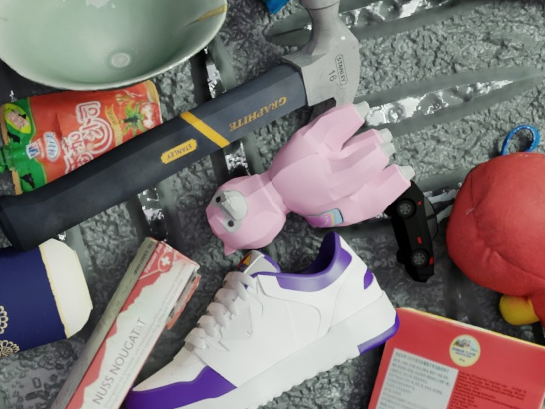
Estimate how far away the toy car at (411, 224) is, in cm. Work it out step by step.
Opposite edges: (404, 192), (427, 281)
Physical span across the line of sight ≈ 7.9 cm
Span in pixels = √((427 - 404)² + (281 - 192)²) = 92 px
Focal length ≈ 920 px
Distance from the camera = focal length × physical span / span in pixels = 920 × 7.9 / 92 = 79.0 cm
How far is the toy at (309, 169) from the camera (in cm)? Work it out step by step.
Opposite edges: (222, 246), (391, 136)
Physical span across the line of sight ≈ 16.1 cm
Span in pixels = √((391 - 222)² + (246 - 136)²) = 202 px
Distance from the camera = focal length × physical span / span in pixels = 920 × 16.1 / 202 = 73.3 cm
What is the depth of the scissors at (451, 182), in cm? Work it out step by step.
Opposite edges: (427, 201), (541, 135)
Physical span across the line of sight ≈ 11.6 cm
Span in pixels = √((541 - 427)² + (201 - 135)²) = 132 px
Distance from the camera = focal length × physical span / span in pixels = 920 × 11.6 / 132 = 80.8 cm
